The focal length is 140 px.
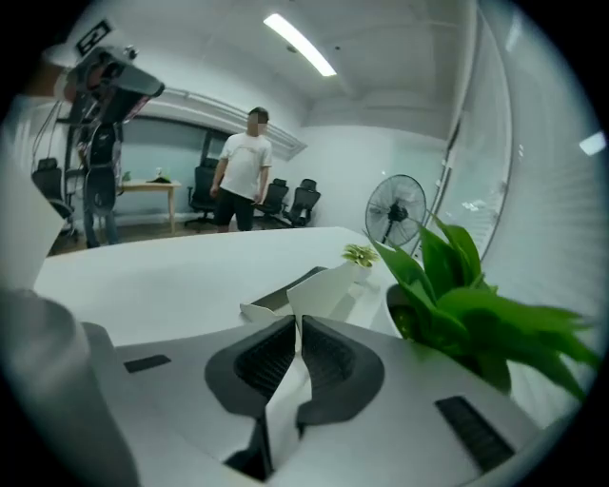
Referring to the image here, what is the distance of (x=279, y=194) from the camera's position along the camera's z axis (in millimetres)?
2981

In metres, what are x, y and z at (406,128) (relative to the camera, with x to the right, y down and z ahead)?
(1.660, -1.858, 1.651)

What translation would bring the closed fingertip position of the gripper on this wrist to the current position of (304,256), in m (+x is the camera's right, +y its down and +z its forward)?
(0.007, -0.017, 0.300)

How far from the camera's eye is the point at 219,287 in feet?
0.75

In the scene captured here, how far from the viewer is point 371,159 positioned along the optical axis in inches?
82.53

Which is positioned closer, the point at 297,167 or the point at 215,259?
the point at 215,259

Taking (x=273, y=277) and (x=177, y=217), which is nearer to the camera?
(x=273, y=277)

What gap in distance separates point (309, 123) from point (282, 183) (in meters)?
1.56

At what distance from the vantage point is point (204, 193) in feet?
6.82

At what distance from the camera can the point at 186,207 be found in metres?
2.28

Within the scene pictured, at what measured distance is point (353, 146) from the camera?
2.25 meters

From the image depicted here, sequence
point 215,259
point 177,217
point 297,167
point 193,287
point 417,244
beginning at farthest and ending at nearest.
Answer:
point 297,167 → point 177,217 → point 417,244 → point 215,259 → point 193,287

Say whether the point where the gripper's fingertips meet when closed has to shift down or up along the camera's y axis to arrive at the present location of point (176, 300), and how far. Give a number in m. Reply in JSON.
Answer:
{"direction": "down", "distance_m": 0.037}

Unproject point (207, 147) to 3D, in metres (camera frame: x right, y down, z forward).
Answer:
(-1.748, -1.745, 2.036)

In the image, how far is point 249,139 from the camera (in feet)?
3.89

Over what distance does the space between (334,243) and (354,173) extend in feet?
7.49

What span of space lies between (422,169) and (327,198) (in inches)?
66.39

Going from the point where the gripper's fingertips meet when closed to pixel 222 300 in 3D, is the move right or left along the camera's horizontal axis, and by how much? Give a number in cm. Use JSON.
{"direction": "left", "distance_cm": 12.8}

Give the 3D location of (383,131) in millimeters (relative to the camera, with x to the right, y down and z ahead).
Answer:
(1353, -1900, 1882)

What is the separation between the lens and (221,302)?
0.667 feet

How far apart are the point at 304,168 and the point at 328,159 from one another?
2.035 feet

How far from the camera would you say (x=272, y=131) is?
2.38 m

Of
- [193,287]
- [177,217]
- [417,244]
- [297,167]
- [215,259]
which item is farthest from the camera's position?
[297,167]

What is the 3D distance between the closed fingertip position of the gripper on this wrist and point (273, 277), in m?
0.20

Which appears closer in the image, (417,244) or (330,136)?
(417,244)

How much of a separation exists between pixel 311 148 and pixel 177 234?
3009mm

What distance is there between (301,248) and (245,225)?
1.25 metres
